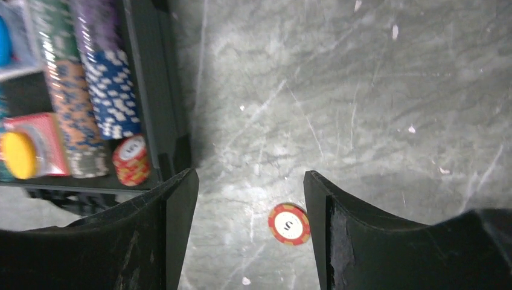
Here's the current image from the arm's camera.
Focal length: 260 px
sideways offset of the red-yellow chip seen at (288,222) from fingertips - 31 mm to the right.
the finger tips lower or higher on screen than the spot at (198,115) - Lower.
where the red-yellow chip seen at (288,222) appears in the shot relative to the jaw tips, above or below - Below.
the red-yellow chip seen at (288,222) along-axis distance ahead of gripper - 16 mm.
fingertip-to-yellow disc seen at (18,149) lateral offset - 238 mm to the left.
